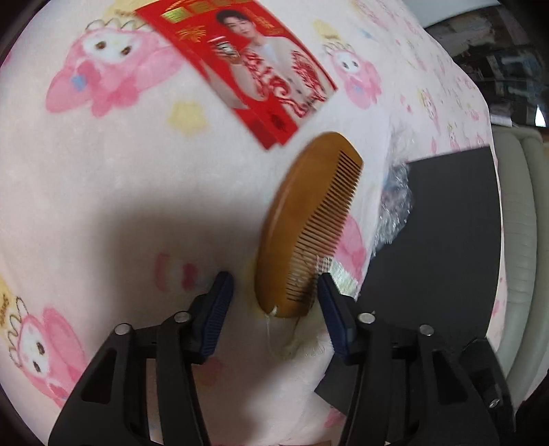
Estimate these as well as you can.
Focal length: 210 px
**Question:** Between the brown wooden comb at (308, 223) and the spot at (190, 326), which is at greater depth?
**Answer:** brown wooden comb at (308, 223)

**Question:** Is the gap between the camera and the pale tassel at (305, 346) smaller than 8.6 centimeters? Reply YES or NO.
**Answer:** NO.

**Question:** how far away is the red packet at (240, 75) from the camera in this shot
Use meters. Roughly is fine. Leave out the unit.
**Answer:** 0.09

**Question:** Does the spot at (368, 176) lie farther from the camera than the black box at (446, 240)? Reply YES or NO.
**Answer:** YES.

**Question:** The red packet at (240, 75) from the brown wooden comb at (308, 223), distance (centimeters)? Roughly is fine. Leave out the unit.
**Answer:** 9

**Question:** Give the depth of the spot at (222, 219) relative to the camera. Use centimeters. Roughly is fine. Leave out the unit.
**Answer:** 9

